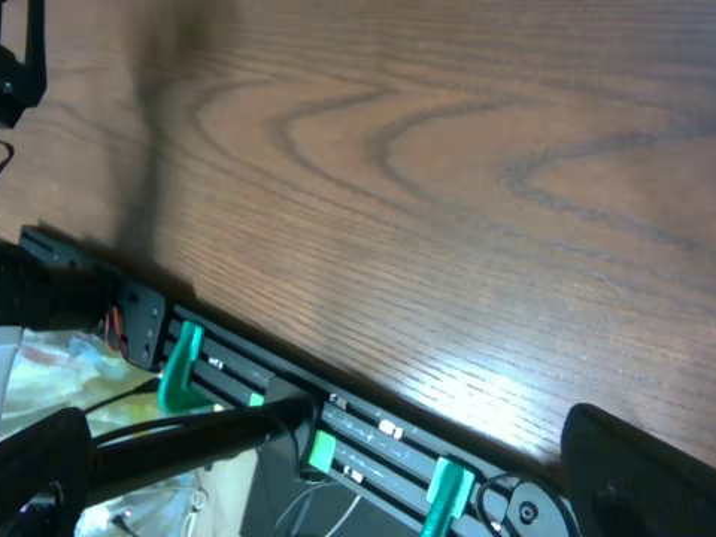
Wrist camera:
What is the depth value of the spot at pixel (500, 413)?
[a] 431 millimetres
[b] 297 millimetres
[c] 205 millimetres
[b]
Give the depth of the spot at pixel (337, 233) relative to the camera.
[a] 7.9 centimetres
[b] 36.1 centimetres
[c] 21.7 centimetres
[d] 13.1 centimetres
[b]
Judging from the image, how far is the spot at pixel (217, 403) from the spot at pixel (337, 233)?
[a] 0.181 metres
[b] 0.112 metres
[a]
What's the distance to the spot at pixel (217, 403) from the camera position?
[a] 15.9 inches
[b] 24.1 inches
[a]
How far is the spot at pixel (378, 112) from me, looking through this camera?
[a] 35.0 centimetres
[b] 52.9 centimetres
[a]
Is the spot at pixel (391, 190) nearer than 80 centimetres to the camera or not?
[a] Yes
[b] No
[a]
